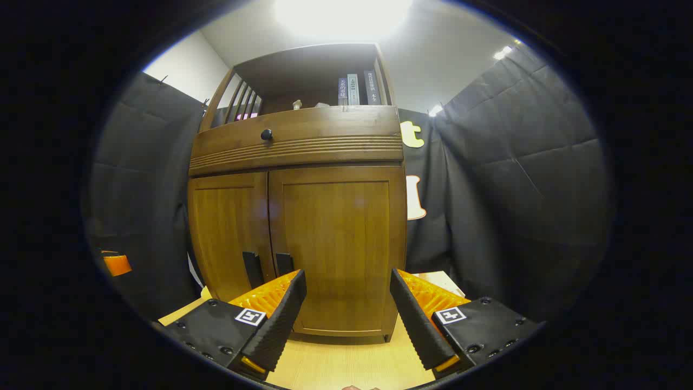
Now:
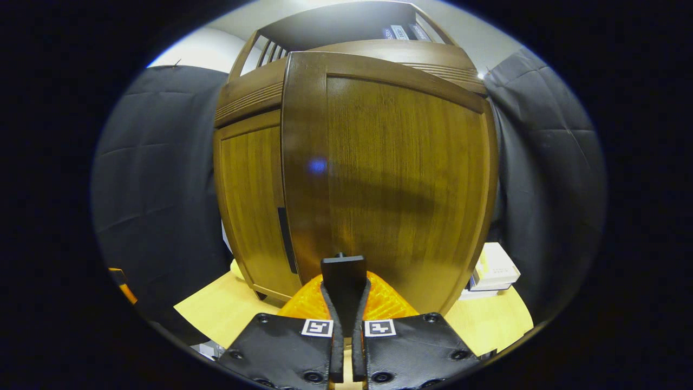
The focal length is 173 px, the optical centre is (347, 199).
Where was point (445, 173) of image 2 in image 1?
[315, 217]
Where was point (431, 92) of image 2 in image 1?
[311, 185]
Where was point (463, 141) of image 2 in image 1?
[323, 204]
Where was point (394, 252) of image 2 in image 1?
[300, 248]
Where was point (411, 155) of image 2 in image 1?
[302, 211]
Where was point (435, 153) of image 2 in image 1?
[311, 209]
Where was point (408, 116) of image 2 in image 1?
[301, 196]
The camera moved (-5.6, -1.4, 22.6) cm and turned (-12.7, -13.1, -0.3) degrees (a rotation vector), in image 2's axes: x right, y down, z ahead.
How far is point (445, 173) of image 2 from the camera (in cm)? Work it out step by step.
Same point in image 1: (315, 217)
Lens distortion: too large to triangulate
Depth by eye ≈ 11.1 cm
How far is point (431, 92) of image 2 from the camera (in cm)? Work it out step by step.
Same point in image 1: (311, 185)
Lens distortion: too large to triangulate
Depth by eye ≈ 9.4 cm
